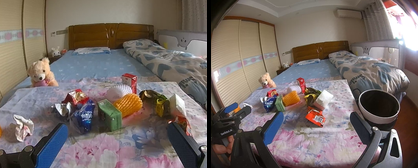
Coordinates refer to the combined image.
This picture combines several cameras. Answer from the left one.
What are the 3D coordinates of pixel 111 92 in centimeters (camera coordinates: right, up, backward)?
(2.7, -2.8, -39.1)

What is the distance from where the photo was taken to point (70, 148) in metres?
0.239

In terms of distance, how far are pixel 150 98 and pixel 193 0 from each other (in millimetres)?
2600

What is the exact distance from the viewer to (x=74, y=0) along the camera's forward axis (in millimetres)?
2081

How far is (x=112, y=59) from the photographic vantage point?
5.089ft

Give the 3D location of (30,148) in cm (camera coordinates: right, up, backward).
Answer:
(-5.4, -4.5, -6.5)

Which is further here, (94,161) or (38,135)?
(38,135)

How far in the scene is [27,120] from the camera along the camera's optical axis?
0.273m

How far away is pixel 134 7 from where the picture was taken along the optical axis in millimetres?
2119

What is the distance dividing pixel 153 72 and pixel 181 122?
0.816m

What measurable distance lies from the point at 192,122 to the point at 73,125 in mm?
339

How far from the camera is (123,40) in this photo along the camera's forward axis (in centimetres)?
233.4

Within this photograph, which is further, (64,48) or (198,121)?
(64,48)

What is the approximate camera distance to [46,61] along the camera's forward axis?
0.615 metres

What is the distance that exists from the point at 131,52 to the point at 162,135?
5.126 feet

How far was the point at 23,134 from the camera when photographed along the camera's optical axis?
0.810 feet

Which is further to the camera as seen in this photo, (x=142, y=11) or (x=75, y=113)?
(x=142, y=11)
